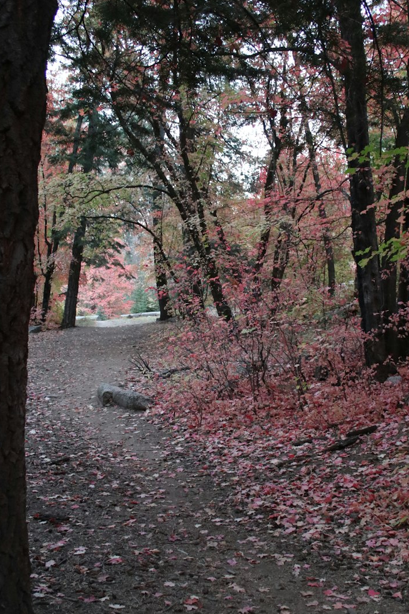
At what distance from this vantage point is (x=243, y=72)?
520 cm

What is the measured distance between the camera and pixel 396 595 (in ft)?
12.8

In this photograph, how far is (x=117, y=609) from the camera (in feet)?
12.2

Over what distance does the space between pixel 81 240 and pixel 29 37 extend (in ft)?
62.8

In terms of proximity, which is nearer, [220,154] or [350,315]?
[350,315]

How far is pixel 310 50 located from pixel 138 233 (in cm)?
1861

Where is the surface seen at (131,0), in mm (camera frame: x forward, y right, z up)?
(4969, -660, 2759)

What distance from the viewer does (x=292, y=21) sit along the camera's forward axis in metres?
4.41

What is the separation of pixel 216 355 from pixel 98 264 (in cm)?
1497

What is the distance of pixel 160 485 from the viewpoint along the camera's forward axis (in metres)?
6.71

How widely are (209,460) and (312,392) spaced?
2.34m

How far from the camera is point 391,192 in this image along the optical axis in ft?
29.7

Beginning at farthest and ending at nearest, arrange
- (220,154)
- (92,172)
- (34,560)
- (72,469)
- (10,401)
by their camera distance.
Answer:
(92,172)
(220,154)
(72,469)
(34,560)
(10,401)

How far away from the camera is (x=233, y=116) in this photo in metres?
12.0

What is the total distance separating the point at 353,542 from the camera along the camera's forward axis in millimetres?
4760

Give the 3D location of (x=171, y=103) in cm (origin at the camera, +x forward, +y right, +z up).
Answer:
(594, -35, 219)

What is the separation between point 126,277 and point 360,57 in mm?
22099

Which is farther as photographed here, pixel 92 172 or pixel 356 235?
pixel 92 172

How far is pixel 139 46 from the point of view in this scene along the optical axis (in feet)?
18.1

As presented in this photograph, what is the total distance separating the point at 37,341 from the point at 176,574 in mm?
17223

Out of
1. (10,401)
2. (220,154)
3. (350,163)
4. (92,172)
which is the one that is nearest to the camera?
(10,401)

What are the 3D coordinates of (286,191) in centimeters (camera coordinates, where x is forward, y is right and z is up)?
(1241, 186, 261)

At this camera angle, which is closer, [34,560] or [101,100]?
[34,560]
